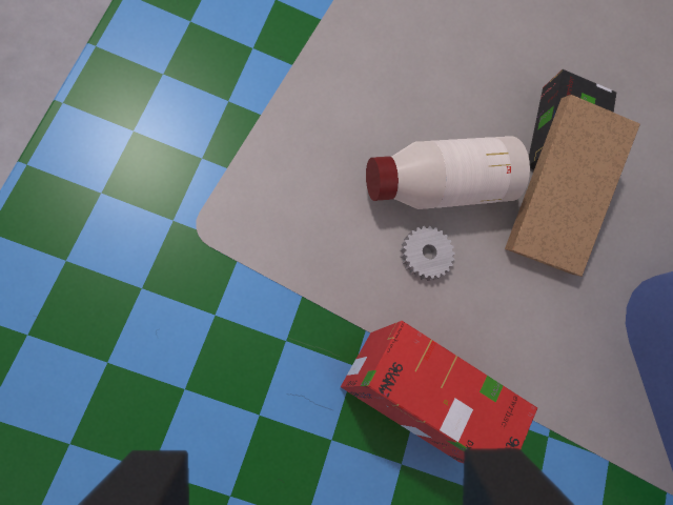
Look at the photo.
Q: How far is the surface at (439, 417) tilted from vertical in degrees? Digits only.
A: 90
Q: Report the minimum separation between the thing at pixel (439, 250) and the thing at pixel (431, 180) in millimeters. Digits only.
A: 12
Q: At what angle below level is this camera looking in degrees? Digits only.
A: 71
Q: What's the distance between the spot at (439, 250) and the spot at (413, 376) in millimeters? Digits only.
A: 115
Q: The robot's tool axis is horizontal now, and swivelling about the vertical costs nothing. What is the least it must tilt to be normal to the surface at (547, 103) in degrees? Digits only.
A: 0
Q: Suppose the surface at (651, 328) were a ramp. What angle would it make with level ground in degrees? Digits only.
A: 90
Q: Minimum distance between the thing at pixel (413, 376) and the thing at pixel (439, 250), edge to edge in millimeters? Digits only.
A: 52
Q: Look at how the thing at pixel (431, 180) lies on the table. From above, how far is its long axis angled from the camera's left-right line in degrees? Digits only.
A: 10
